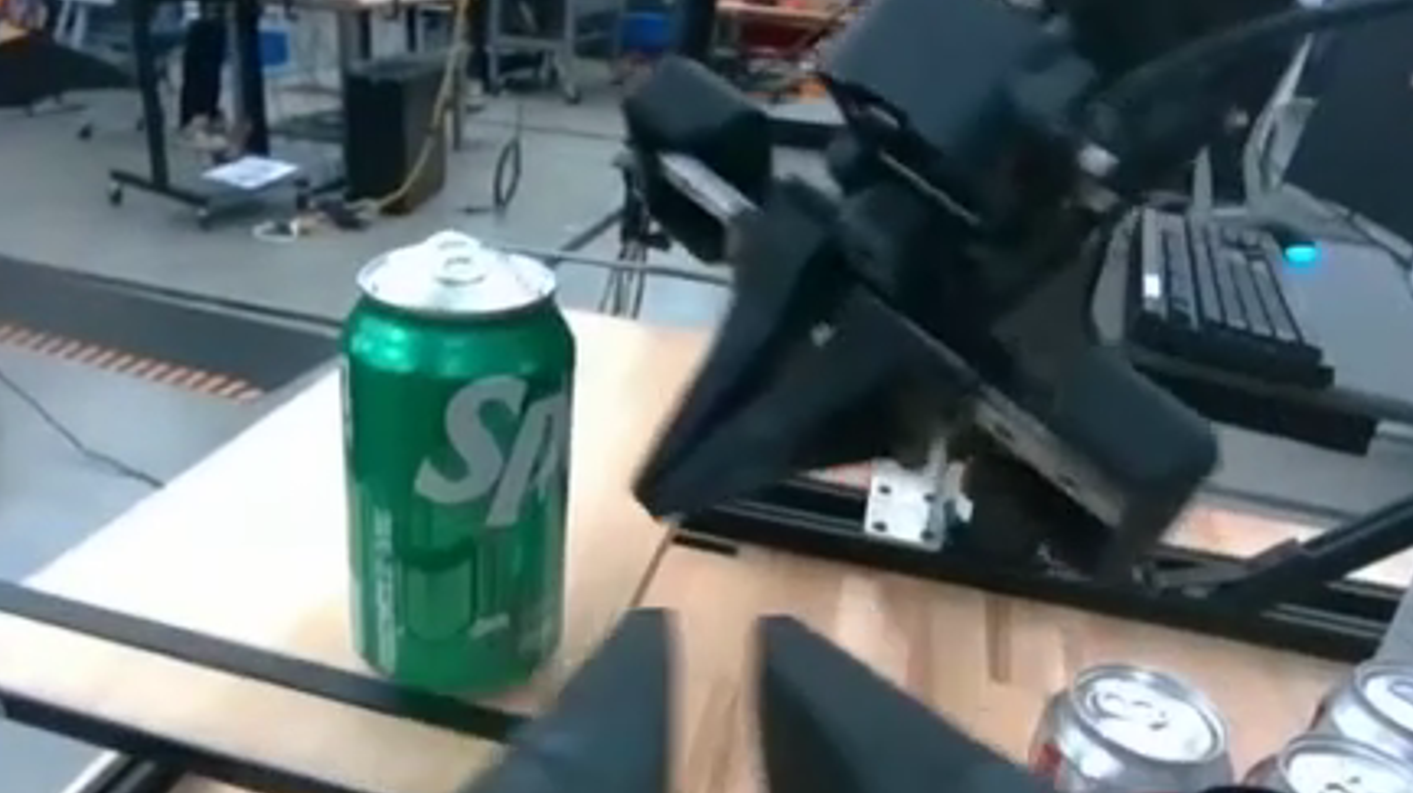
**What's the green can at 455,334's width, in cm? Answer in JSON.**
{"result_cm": 5.7}

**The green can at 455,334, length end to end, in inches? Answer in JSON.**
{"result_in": 5.1}

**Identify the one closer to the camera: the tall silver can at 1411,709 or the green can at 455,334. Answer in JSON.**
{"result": "green can"}

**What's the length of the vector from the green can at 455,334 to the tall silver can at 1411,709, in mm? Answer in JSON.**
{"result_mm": 376}

